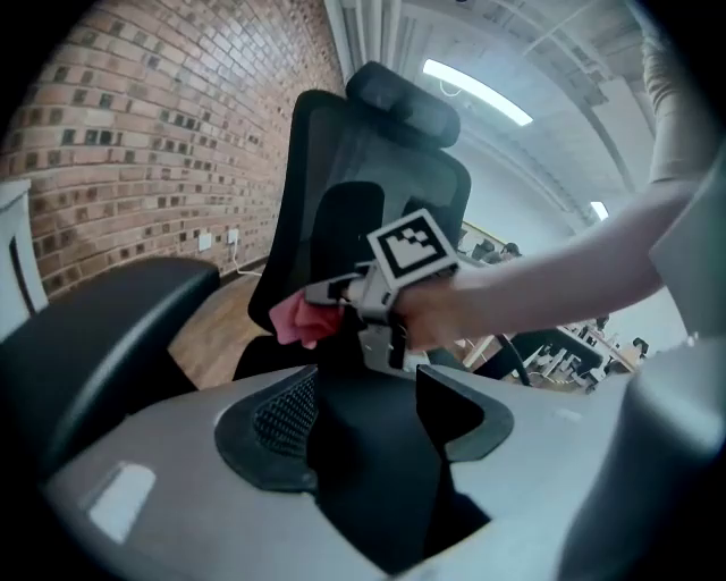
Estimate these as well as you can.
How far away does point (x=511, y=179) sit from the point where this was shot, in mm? about 2096 mm
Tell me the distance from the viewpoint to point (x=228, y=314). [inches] about 34.1 in
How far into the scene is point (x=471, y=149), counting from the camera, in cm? about 198.7 cm
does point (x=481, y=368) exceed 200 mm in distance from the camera yes
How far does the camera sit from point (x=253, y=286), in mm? about 1208 mm
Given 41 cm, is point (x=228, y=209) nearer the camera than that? no
